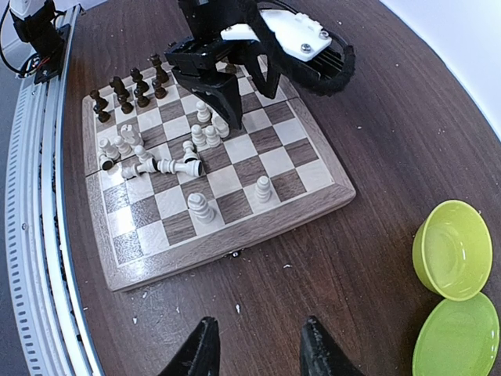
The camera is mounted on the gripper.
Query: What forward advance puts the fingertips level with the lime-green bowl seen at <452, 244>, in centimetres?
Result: The along-axis distance from the fingertips to the lime-green bowl seen at <452, 244> works out to 15.0 cm.
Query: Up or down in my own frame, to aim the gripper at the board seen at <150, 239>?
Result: For pointing at the board seen at <150, 239>, the required vertical shift in the gripper's own frame is down.
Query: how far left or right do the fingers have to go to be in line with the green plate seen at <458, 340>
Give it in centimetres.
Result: Measured sideways from the fingers, the position of the green plate is 25.5 cm to the right.
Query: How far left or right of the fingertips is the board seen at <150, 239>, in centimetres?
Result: The lateral offset of the board from the gripper fingertips is 11.0 cm to the left.
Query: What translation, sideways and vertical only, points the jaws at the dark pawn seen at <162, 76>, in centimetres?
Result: To point right at the dark pawn seen at <162, 76>, I need to shift 12.9 cm to the left and 9.3 cm up.
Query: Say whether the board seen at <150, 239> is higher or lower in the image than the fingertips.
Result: The board seen at <150, 239> is higher in the image.
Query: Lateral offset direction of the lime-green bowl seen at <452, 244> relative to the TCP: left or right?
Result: In this image, the lime-green bowl seen at <452, 244> sits on the gripper's right.
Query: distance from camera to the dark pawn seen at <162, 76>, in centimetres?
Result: The range from the camera to the dark pawn seen at <162, 76> is 32.8 cm.
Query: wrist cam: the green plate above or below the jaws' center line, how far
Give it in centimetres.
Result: In the wrist camera image, the vertical offset of the green plate from the gripper's pointing line is 18.2 cm down.
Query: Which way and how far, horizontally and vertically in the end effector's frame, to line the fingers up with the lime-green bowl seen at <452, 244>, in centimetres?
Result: The sideways and vertical offset from the gripper's axis to the lime-green bowl seen at <452, 244> is 24.6 cm to the right and 8.6 cm down.
